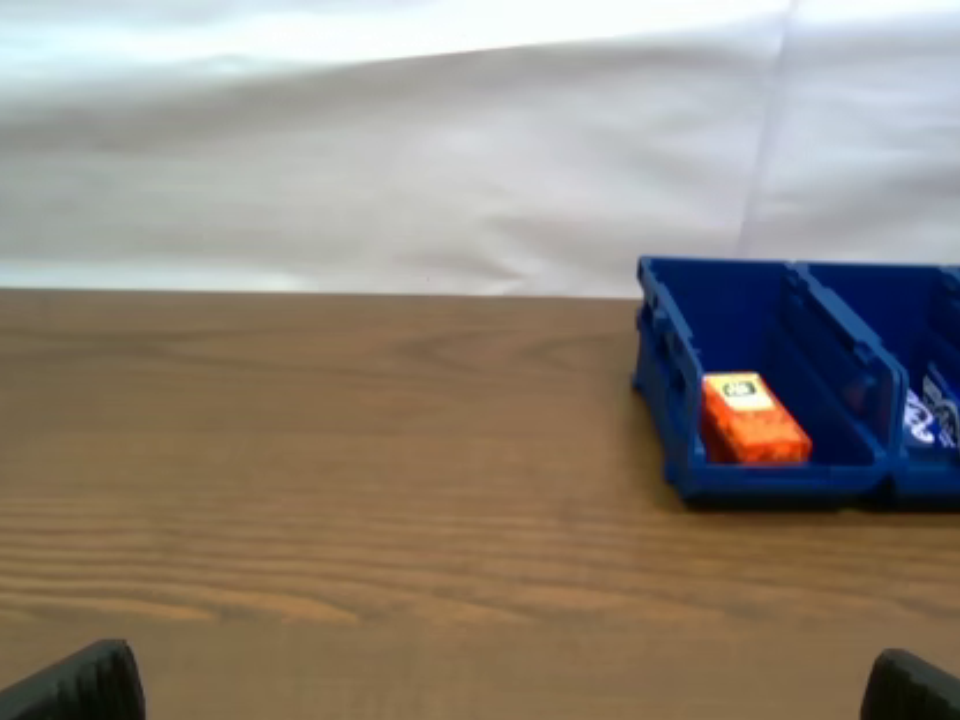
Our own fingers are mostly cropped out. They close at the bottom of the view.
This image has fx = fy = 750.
The orange candy, relative to the gripper: left side or right side?
Relative to the gripper, the orange candy is on the right.

Along the gripper's pointing direction, how far is the fingertip plane from the orange candy?
Ignoring sideways offset, the orange candy is ahead of the fingertips along the gripper's pointing direction by 266 millimetres.

